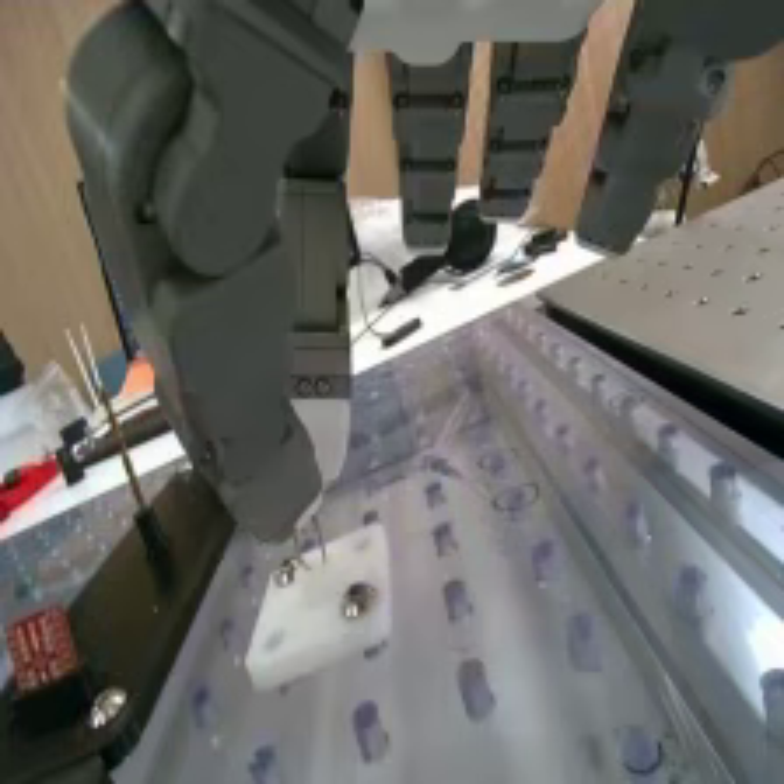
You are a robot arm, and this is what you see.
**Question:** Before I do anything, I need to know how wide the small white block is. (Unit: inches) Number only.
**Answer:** 1.6

